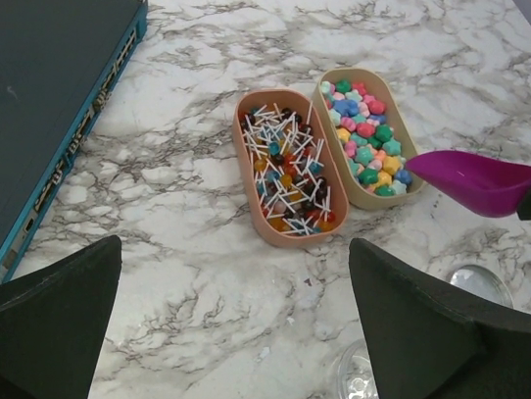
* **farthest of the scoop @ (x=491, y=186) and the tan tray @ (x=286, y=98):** tan tray
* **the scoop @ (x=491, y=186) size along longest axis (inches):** 4.2
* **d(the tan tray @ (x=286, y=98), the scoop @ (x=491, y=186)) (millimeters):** 247
